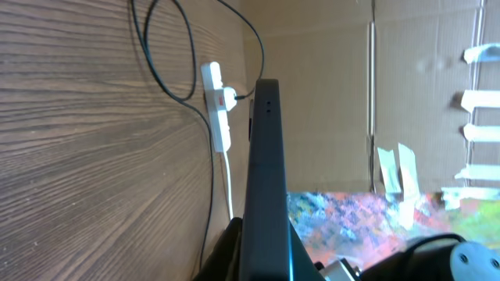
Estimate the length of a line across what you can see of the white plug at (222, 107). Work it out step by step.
Real span ~ 20.8 cm
Edges: (215, 61), (229, 147)
Span in pixels = sqrt((229 - 215)**2 + (147 - 61)**2) = 87 px
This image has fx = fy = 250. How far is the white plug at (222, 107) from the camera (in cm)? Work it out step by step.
Distance from the camera = focal length * real span / span in pixels = 250 * 20.8 / 87 = 59.8 cm
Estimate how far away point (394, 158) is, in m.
0.93
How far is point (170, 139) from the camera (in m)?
0.42
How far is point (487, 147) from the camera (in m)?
0.87
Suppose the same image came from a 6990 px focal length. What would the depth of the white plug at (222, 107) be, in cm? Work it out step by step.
Distance from the camera = focal length * real span / span in pixels = 6990 * 20.8 / 87 = 1671.2 cm
